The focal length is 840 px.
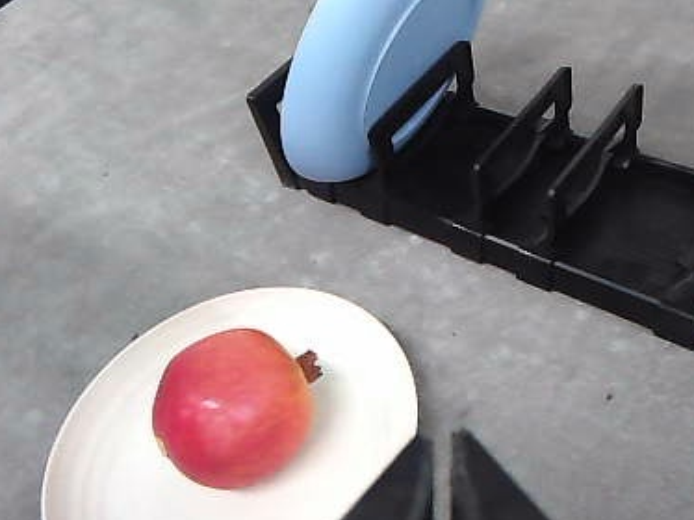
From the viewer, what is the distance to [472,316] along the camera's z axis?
49.5 cm

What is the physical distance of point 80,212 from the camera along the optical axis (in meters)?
0.65

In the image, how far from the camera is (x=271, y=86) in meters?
0.57

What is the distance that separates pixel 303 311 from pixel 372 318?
0.05 meters

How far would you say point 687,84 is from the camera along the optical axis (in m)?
0.58

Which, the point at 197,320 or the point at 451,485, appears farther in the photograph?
the point at 197,320

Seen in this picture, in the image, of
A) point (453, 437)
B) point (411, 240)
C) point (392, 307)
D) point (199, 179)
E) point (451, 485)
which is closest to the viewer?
point (451, 485)

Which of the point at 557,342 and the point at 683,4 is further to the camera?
the point at 683,4

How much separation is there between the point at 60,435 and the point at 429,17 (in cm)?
31.5

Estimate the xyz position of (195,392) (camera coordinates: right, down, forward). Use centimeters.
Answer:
(-7.3, 6.5, 42.1)

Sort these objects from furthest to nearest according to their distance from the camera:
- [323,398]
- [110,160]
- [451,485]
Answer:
[110,160] > [323,398] > [451,485]

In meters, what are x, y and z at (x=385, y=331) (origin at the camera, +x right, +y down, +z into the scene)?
(0.022, 0.041, 0.479)

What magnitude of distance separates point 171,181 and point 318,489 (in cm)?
30.0

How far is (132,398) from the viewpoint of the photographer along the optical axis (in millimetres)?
502

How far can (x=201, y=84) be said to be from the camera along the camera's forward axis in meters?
0.73

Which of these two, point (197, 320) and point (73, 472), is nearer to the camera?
point (73, 472)

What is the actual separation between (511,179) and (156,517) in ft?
0.92

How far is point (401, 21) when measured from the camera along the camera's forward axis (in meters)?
0.46

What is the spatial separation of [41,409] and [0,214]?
0.674ft

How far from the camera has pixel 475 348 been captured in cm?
47.9

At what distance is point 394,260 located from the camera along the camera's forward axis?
21.32 inches

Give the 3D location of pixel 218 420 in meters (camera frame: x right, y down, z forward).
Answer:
(-0.062, 0.078, 0.416)
